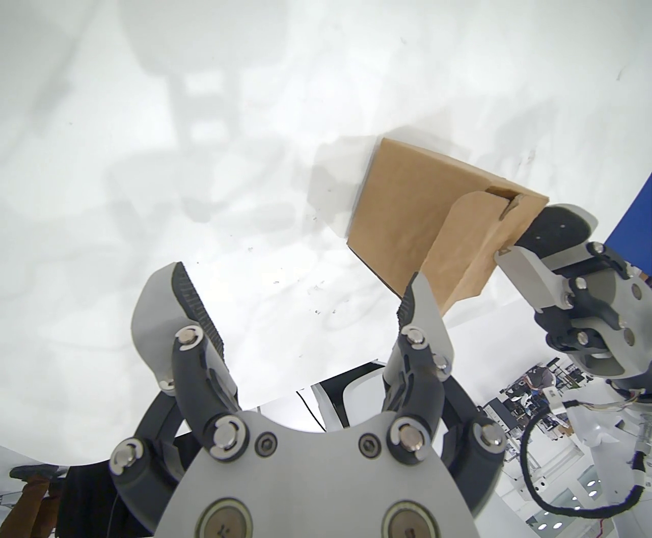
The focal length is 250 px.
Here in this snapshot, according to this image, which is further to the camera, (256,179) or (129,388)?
(129,388)

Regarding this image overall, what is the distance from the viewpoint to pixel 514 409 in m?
5.300

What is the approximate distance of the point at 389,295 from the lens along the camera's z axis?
28.7 centimetres

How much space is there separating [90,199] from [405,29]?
0.197 meters

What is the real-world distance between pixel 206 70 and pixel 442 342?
0.159 m

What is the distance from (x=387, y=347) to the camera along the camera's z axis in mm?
371

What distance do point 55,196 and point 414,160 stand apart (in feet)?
0.650

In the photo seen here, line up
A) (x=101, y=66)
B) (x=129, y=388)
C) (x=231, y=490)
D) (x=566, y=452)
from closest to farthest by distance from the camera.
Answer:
(x=231, y=490) < (x=101, y=66) < (x=129, y=388) < (x=566, y=452)

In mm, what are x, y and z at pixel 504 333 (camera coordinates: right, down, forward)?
(2491, 778, 3152)

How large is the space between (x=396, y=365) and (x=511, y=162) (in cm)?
25.2

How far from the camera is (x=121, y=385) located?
8.58 inches

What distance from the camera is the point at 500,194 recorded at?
12.2cm

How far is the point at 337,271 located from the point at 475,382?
4.982 metres

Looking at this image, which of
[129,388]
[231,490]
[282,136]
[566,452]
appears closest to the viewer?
[231,490]

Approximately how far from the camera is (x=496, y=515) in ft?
1.140

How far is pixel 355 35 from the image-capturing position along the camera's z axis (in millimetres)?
122

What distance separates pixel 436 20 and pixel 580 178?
1.019ft

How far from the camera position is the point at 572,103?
20.3 centimetres

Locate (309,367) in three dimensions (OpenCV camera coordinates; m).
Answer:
(-0.011, 0.121, 0.322)

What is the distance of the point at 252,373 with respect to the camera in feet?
0.926

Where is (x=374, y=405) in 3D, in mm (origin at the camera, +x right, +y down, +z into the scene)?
(111, 256, 475)

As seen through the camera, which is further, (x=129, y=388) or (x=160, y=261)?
(x=129, y=388)
